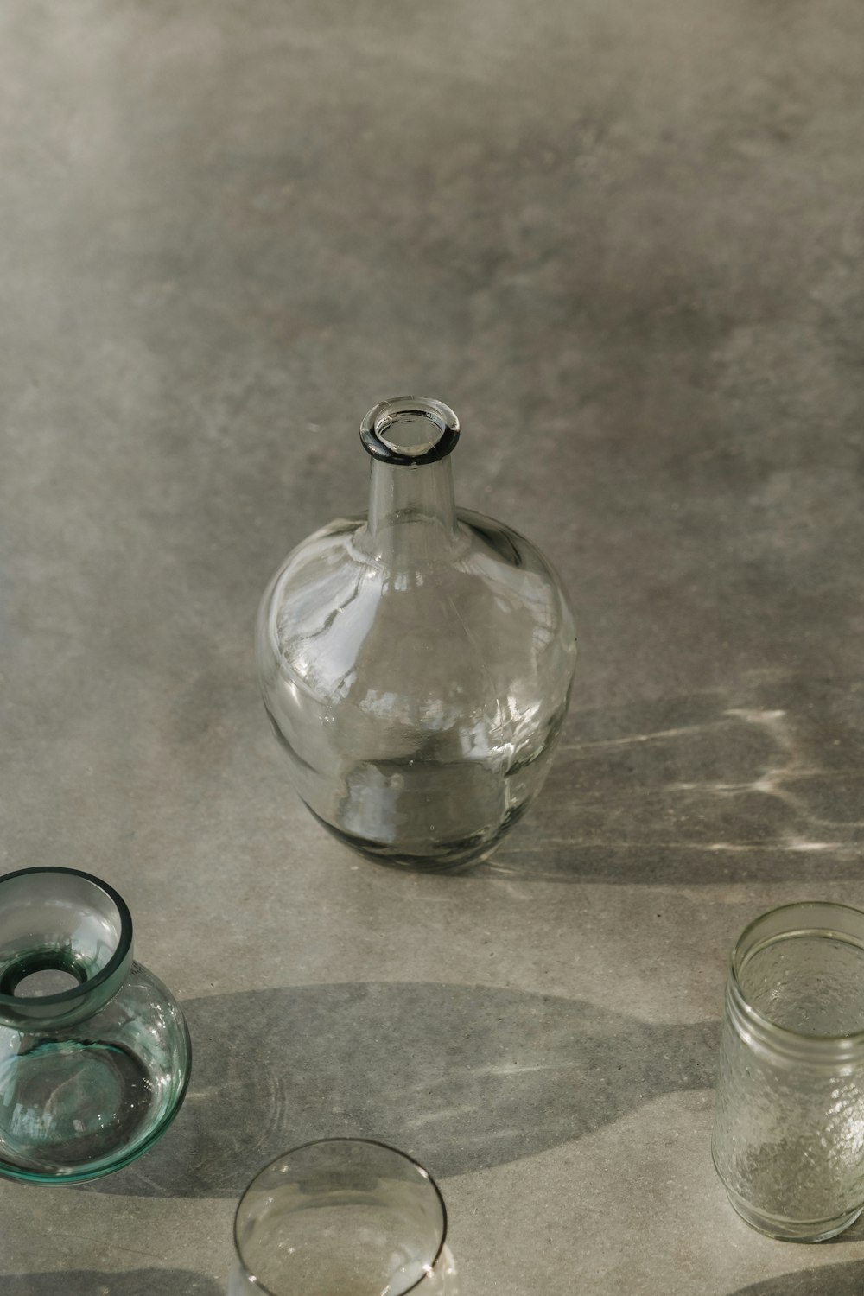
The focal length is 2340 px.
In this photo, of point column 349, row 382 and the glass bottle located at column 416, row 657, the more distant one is point column 349, row 382.
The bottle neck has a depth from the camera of 90.8cm.
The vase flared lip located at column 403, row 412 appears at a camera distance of 89.6cm.
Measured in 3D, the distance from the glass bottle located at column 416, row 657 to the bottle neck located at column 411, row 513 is 5.7cm.
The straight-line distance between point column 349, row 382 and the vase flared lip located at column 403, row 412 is 39.0cm.
